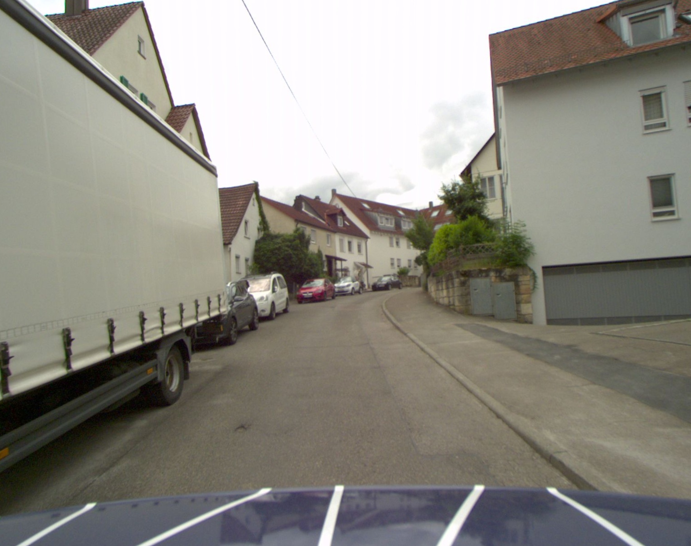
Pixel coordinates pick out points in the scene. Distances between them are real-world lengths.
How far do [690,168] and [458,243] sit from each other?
6.97m

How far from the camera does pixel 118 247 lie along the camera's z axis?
12.9 feet

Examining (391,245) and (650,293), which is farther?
(391,245)

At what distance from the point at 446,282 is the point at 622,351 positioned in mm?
8186

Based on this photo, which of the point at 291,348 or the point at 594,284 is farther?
the point at 594,284

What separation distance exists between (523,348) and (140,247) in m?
7.00

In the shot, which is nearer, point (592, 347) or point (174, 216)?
point (174, 216)

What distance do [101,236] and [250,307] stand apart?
27.7ft

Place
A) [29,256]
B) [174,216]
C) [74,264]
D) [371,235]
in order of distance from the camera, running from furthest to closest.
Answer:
[371,235], [174,216], [74,264], [29,256]

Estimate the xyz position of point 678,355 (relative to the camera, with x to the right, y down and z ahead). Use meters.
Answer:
(4.93, 1.23, 6.21)

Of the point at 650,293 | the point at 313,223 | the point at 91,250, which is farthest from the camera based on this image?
the point at 313,223

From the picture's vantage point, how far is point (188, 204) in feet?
19.4

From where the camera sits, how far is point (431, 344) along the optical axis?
931cm

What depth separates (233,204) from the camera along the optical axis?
92.1 feet

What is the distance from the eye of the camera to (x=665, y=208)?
12.8m

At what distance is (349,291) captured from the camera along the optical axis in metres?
31.9

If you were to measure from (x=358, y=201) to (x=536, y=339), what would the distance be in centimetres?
4866

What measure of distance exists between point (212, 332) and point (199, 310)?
1367 mm

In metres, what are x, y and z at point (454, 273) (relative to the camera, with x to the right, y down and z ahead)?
(3.86, 0.03, 14.95)

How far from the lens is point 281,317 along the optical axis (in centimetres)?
1683

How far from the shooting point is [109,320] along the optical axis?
3622mm

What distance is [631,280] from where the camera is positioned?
42.8 ft

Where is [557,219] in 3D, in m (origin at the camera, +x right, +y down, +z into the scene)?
(6.86, -1.72, 13.64)
